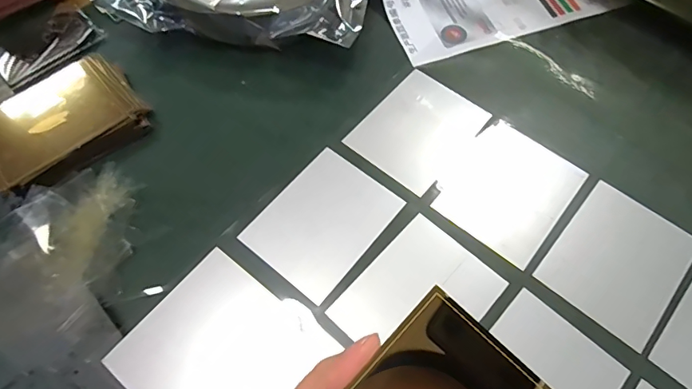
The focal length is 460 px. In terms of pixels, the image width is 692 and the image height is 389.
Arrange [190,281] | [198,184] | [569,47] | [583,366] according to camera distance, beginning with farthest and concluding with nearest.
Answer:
[569,47]
[198,184]
[190,281]
[583,366]

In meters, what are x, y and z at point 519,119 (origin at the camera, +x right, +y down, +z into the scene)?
(0.144, -0.062, 0.373)

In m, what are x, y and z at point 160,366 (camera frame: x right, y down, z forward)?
(-0.123, 0.114, 0.312)

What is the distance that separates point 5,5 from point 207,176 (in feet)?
0.895

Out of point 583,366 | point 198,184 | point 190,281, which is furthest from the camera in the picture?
point 198,184

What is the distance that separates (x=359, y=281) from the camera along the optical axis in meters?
0.318

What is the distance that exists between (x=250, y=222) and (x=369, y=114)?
0.430ft

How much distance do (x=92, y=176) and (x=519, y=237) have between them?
32.0 cm

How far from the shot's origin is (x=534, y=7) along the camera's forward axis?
0.427m

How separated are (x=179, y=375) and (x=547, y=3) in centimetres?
44.5

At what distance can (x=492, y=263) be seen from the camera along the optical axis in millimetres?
319

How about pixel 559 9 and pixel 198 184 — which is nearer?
pixel 198 184

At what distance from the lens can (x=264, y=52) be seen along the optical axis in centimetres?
41.2

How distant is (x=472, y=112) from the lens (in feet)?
1.237

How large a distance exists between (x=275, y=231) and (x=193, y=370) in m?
0.110

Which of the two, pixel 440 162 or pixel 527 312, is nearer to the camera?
pixel 527 312

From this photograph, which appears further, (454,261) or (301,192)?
(301,192)

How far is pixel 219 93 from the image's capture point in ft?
1.305

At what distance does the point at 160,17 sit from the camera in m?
0.409

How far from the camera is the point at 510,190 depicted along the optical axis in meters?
0.343

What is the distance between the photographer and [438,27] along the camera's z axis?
421mm

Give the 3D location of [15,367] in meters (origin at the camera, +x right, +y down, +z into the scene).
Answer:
(-0.705, 0.368, 1.020)

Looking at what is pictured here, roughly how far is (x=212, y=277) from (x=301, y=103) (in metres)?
0.160
